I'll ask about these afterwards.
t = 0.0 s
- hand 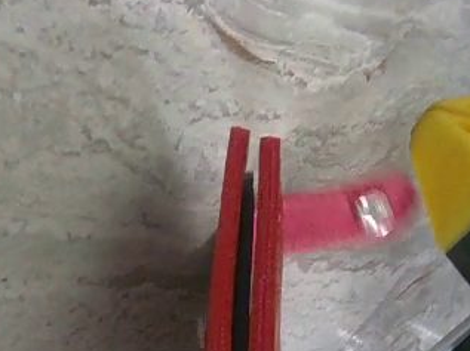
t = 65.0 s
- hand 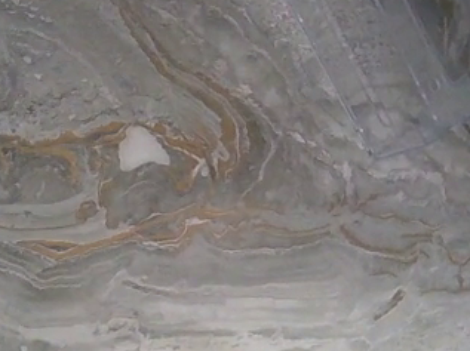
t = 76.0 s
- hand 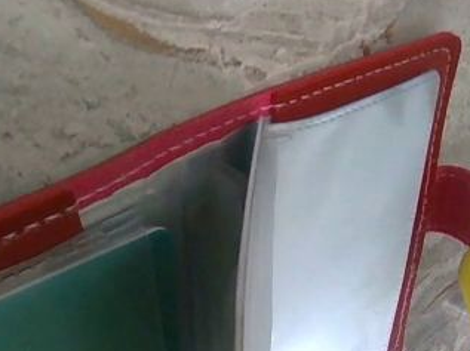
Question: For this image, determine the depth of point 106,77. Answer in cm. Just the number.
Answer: 8.1

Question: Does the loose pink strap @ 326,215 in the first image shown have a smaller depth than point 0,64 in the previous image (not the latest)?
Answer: yes

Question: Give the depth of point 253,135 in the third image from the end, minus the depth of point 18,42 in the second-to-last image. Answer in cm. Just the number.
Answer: -7.6

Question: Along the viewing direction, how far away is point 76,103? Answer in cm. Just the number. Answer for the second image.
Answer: 22.9

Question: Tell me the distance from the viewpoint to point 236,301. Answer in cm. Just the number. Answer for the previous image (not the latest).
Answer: 25.1

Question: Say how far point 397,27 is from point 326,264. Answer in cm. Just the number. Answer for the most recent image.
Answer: 5.4

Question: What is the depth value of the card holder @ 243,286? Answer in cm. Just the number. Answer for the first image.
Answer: 8.7

